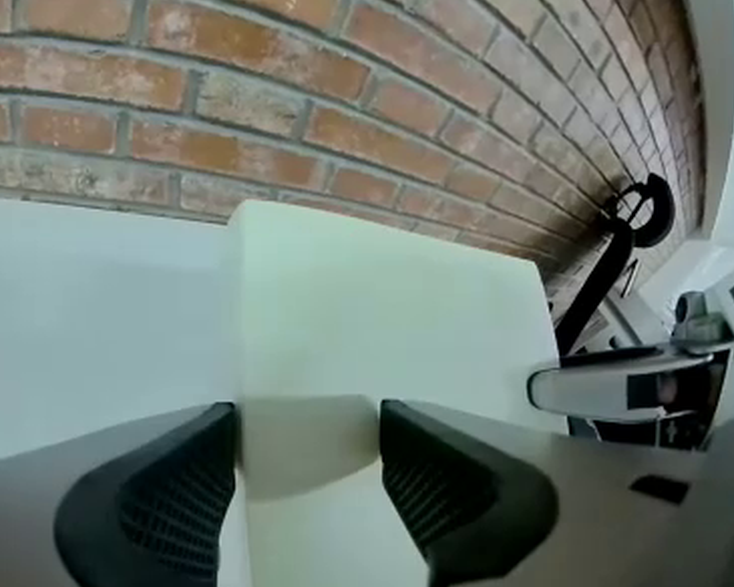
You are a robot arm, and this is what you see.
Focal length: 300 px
Measure the straight-line distance from the brick wall at (169, 15) to pixel (206, 169). Tell me briefly.
It's about 16.7 cm.
Of pixel (457, 328) and pixel (270, 292), which has the smaller depth? Tell me briefly.
Pixel (270, 292), by the look of it.
Please identify which of pixel (206, 169) and pixel (431, 133) is nearest the camera. Tell me briefly.
Pixel (206, 169).
Is the brick wall at (169, 15) or pixel (278, 218) the nearer one? Tell me briefly.
That would be pixel (278, 218).
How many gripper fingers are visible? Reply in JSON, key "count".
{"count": 2}
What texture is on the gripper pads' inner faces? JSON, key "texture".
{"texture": "ridged grid"}
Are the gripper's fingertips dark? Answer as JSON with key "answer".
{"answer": "yes"}
